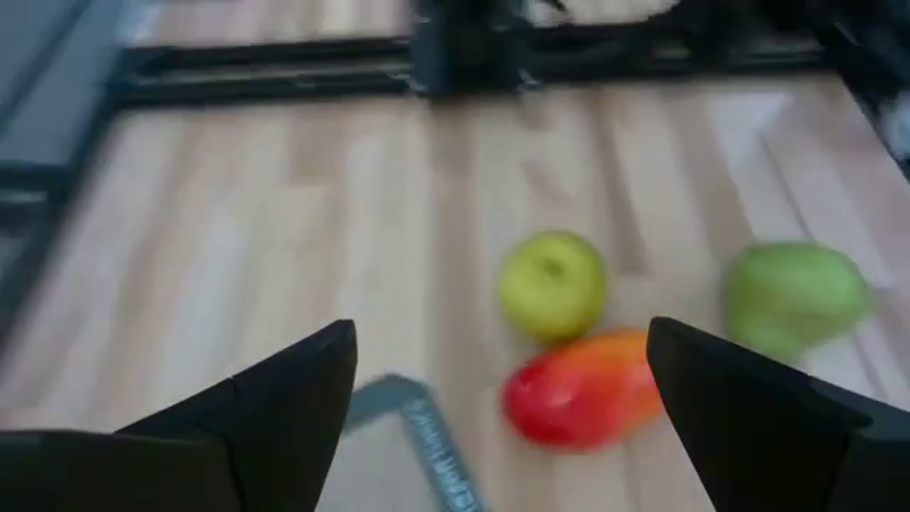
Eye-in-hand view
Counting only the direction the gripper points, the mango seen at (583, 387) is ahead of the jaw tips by 12.5 centimetres.
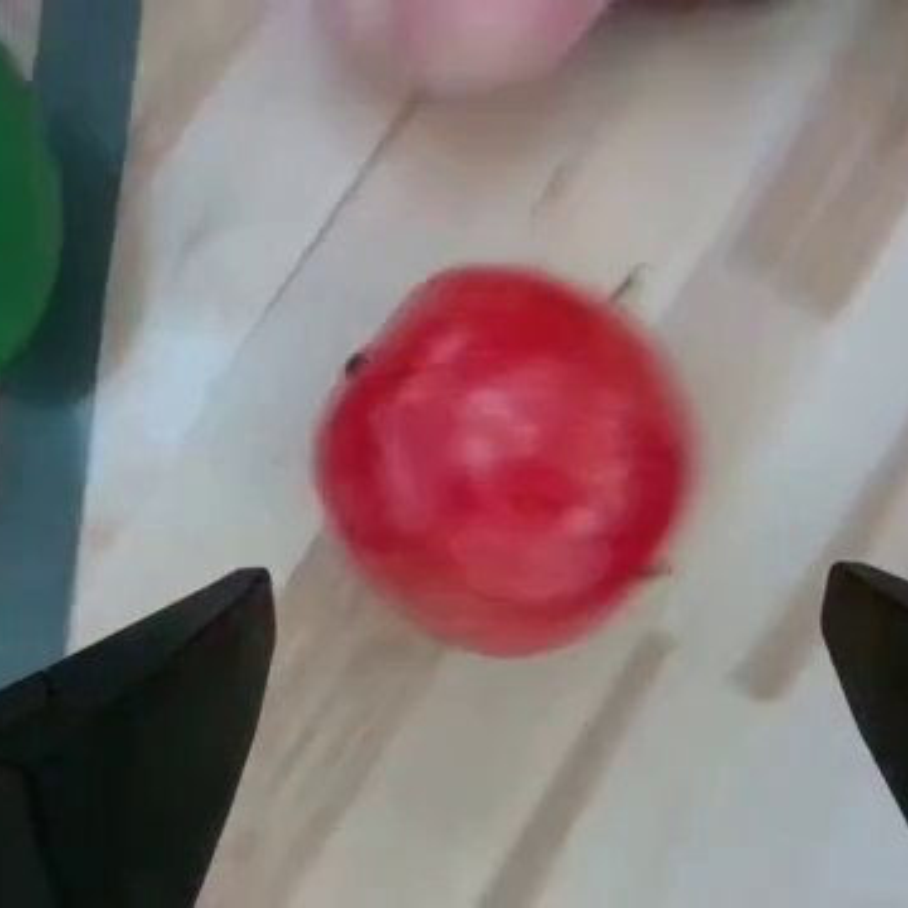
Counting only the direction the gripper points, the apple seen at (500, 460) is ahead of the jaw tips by 3.7 centimetres.
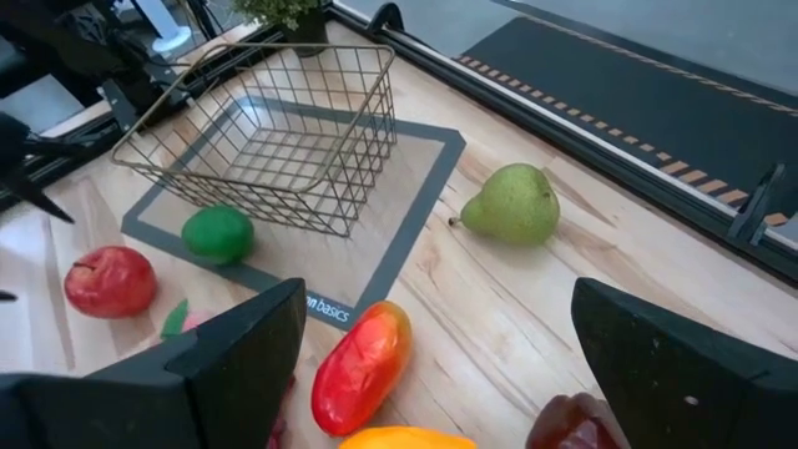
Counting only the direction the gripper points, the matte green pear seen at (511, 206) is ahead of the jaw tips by 26.2 centimetres.
